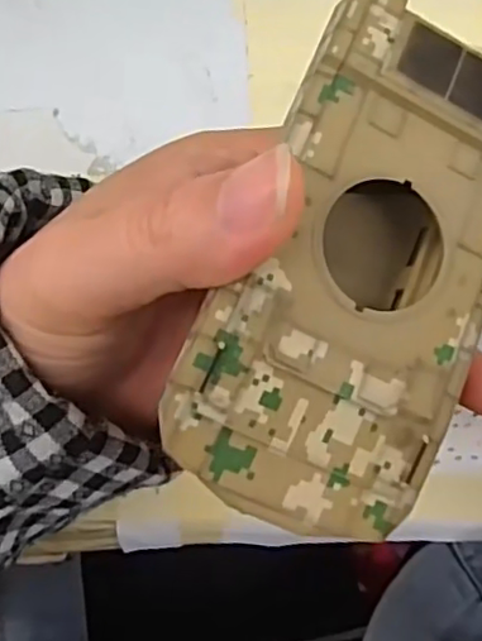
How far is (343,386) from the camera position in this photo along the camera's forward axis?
129 millimetres

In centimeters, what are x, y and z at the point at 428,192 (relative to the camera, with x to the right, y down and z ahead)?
(3.6, -2.5, 13.4)

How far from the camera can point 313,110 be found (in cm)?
12.9

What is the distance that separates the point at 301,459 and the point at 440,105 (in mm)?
71

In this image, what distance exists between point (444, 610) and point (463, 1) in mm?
321

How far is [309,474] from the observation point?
0.13 meters

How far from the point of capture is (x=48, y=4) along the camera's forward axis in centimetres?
26.5

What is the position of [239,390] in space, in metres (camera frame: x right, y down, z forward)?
(0.000, 0.011, 0.127)

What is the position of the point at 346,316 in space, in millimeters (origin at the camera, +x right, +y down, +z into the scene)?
(19, -1, 130)

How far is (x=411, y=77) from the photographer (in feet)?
0.43

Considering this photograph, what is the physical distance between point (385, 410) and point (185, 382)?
3.6 centimetres

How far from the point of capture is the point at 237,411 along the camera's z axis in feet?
0.42

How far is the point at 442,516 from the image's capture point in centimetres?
26.0

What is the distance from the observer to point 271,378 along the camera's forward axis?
0.13m

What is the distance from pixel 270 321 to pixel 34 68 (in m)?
0.19

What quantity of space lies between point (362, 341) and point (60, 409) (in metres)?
0.07

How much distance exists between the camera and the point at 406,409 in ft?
0.43
